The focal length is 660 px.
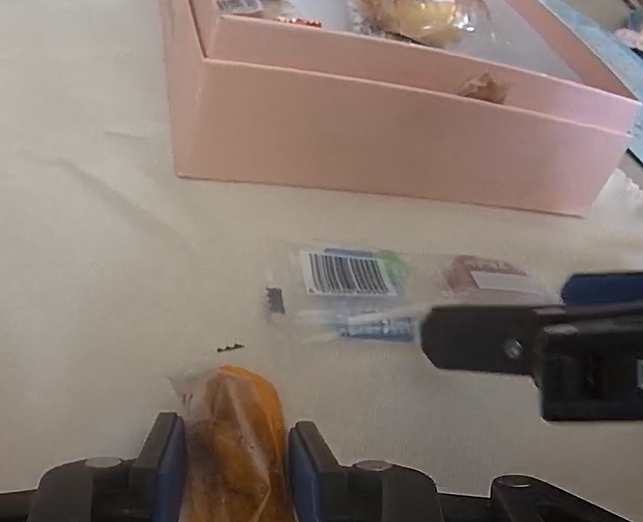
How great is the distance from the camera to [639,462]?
206 mm

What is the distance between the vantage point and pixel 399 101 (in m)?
0.235

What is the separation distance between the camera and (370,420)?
0.616 feet

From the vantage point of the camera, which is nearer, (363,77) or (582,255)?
(363,77)

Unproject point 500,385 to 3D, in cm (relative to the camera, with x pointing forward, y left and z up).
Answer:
(21.3, -6.1, -4.1)

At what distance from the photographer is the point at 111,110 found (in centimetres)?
25.8

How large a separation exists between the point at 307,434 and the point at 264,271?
98mm

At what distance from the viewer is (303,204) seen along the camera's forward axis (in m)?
0.250

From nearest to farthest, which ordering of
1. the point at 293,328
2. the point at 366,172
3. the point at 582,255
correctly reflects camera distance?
the point at 293,328 < the point at 366,172 < the point at 582,255

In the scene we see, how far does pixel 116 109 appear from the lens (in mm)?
260

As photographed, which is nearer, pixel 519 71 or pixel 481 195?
pixel 519 71

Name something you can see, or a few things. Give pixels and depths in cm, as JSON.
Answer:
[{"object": "pink box", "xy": [387, 123], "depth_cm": 24.2}, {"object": "small orange snack packet", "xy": [236, 473], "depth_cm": 13.5}]

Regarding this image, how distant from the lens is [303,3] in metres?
0.391

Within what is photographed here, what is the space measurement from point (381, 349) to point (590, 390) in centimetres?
8.7

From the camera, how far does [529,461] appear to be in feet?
0.635

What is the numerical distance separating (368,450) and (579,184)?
17.8cm

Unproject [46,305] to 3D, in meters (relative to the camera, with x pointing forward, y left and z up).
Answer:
(0.181, 0.080, -0.013)
